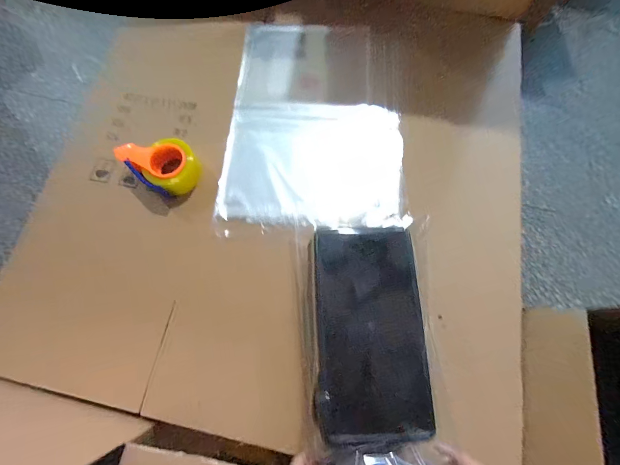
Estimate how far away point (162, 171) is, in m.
0.607
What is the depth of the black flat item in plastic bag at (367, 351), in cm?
43.5
